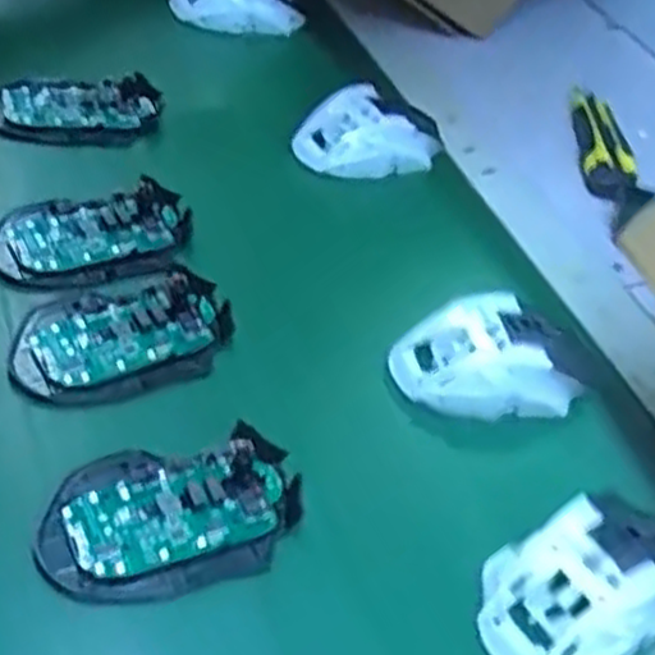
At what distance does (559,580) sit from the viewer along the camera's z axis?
41.3 centimetres

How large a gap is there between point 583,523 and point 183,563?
0.18 metres

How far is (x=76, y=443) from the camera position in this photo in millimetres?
444

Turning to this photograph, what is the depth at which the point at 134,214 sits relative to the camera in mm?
562

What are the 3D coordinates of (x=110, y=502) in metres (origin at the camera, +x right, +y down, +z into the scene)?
(-0.096, 0.077, 0.414)

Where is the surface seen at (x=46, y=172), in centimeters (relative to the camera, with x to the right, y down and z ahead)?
(-18.1, -10.0, 59.7)

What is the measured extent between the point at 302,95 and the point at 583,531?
40.9cm

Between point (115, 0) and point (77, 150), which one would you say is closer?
point (77, 150)

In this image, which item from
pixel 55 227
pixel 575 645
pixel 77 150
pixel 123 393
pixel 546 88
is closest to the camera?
pixel 575 645

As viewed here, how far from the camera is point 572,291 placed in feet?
2.00

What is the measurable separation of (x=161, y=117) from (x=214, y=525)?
35.2 cm

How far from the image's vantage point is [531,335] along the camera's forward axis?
51.7 cm

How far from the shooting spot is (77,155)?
616 mm

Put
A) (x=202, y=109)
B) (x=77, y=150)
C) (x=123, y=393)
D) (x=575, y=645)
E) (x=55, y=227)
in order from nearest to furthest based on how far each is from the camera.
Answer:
(x=575, y=645), (x=123, y=393), (x=55, y=227), (x=77, y=150), (x=202, y=109)

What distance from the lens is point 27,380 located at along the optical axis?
0.47 meters

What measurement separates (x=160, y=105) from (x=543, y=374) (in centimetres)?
34.6

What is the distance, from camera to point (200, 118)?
2.226 ft

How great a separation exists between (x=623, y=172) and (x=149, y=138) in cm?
35.4

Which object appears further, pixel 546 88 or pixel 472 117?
pixel 546 88

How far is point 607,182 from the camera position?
704mm

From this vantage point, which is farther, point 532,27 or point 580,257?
point 532,27

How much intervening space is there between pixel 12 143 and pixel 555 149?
0.42 metres

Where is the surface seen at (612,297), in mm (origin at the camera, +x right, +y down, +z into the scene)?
(184, -20, 613)
